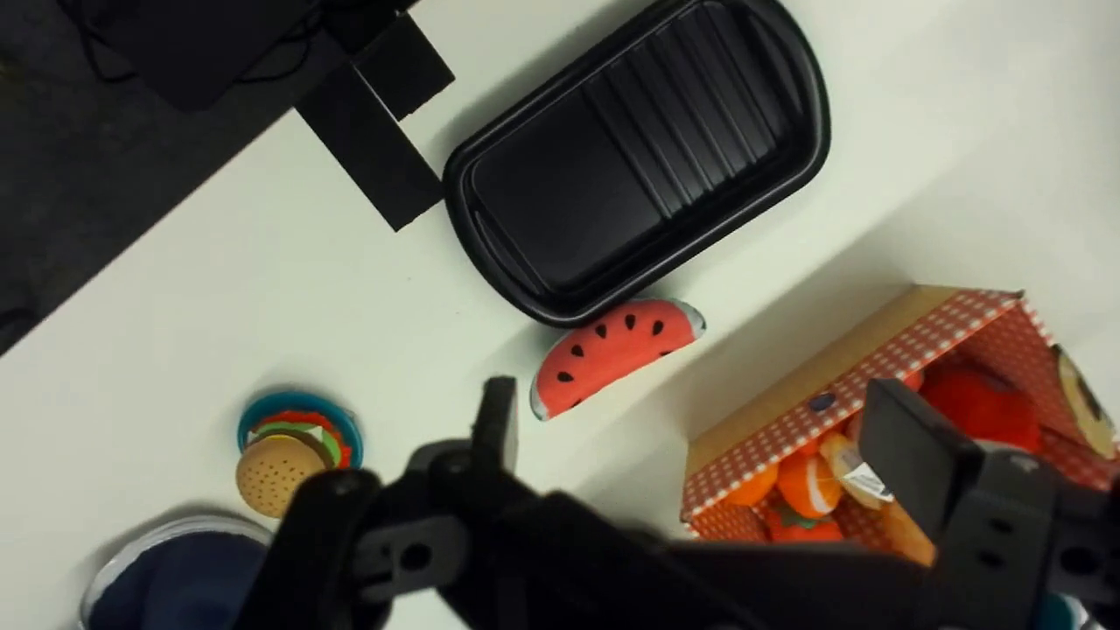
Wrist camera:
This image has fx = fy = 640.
**Before I do anything, I need to know how wide the watermelon toy at [651, 326] is.**
1.7 inches

